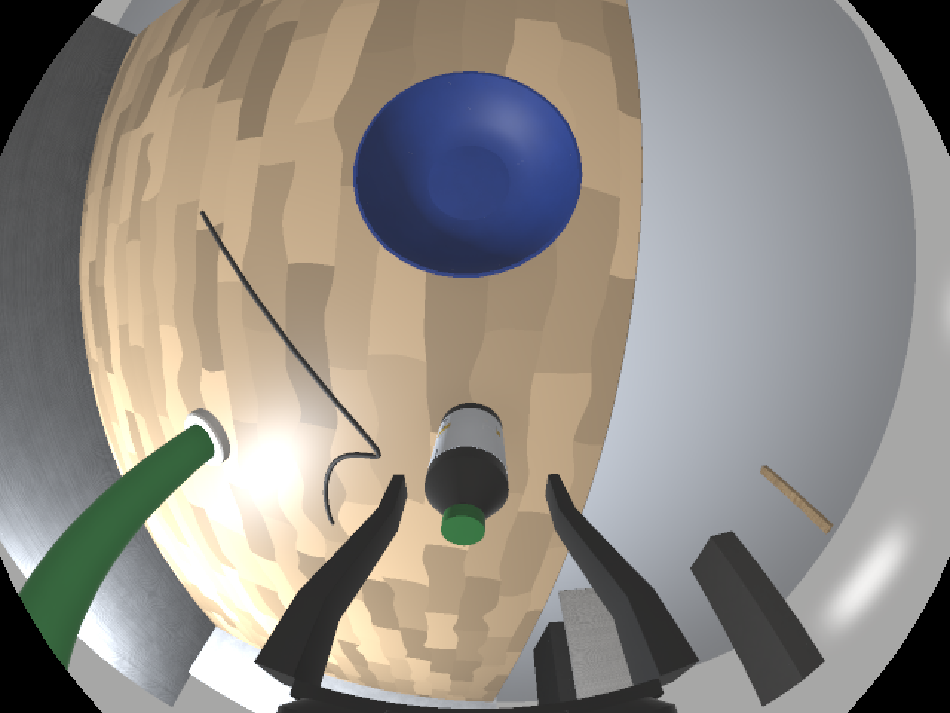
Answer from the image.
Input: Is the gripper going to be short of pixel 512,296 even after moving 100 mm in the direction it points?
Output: yep
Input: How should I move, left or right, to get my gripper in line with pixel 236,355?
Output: From what I can see, left.
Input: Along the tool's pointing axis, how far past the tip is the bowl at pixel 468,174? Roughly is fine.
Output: Roughly 182 mm.
